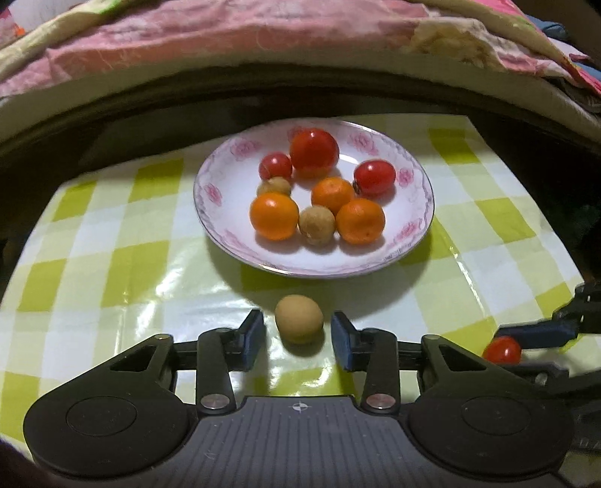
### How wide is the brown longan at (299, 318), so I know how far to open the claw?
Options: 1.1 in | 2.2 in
1.1 in

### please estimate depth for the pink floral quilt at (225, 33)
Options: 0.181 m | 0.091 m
0.181 m

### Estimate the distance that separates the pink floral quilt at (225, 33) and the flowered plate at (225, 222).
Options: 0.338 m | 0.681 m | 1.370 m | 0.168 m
0.168 m

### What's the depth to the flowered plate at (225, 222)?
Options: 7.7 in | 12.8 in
7.7 in

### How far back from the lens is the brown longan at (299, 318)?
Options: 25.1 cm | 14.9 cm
14.9 cm

